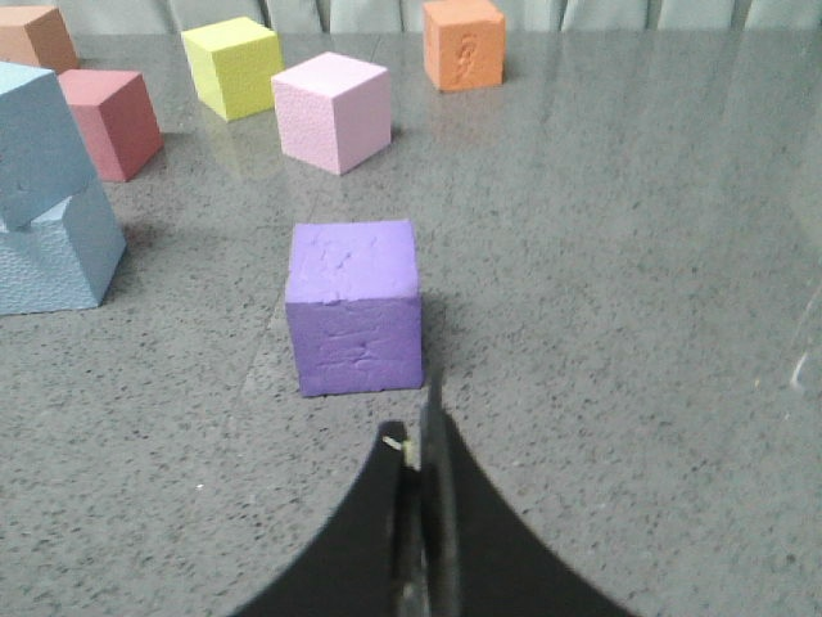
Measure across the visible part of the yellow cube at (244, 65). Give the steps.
Physical size ~ 8.3 cm
Edge pixels: (193, 79), (283, 56)
Size in the image = sqrt((283 - 193)**2 + (79 - 56)**2) = 93 px
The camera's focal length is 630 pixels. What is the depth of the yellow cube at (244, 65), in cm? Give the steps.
Distance from the camera = focal length * physical size / size in the image = 630 * 8.3 / 93 = 56.2 cm
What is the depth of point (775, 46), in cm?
62.9
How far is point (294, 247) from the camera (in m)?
0.296
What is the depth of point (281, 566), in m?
0.240
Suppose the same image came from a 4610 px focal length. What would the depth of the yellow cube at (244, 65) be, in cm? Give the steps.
Distance from the camera = focal length * physical size / size in the image = 4610 * 8.3 / 93 = 411.4 cm
